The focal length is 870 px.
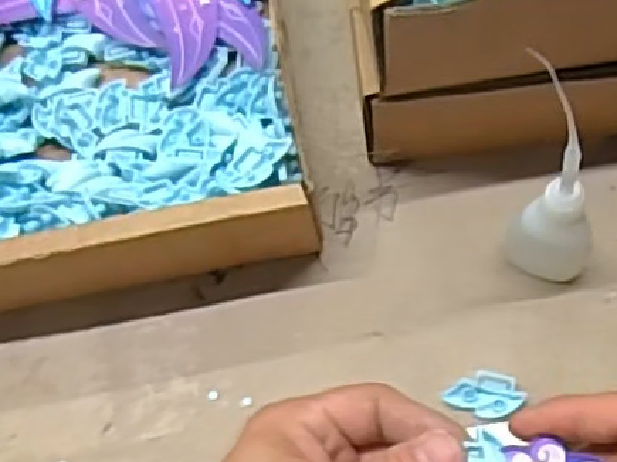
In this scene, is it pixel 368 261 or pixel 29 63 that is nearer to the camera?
pixel 368 261

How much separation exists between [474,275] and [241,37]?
0.533ft

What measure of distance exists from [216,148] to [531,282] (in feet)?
0.510

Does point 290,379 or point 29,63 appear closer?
point 290,379

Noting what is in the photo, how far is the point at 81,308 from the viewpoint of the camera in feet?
1.296

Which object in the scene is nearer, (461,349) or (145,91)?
(461,349)

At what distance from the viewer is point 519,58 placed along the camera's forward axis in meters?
0.342

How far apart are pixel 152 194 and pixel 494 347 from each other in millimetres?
162

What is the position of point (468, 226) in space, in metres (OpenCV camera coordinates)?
(0.074, -0.002, 0.398)

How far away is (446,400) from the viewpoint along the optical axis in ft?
1.179

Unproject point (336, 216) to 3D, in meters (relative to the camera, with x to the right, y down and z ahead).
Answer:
(0.014, -0.006, 0.405)

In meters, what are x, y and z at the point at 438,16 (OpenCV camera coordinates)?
(0.048, -0.077, 0.317)

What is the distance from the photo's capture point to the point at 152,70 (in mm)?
438

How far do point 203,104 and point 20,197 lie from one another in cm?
9.3

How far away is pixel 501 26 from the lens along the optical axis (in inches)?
12.83

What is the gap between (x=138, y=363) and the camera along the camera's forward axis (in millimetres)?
383

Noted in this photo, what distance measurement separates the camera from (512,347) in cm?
36.5

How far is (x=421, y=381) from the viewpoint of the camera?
36.4cm

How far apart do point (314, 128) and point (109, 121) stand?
9.6cm

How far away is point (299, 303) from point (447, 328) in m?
0.067

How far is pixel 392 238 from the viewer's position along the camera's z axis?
39.9 centimetres
